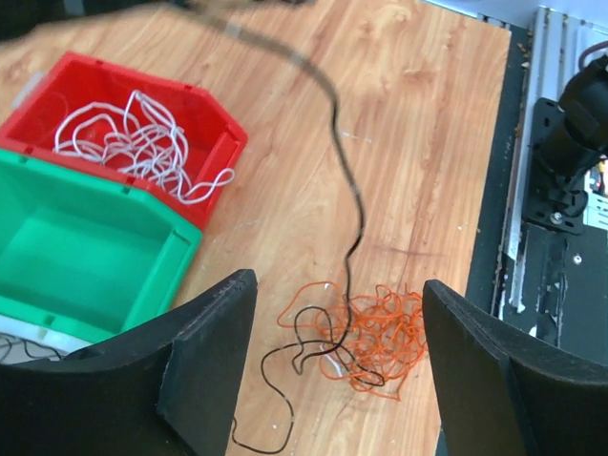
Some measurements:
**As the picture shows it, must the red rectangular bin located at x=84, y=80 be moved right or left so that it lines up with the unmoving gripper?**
right

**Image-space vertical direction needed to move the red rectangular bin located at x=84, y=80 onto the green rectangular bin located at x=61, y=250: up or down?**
down

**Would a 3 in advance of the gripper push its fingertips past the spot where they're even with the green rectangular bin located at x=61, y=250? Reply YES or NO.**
NO

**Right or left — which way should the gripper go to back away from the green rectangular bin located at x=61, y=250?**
right

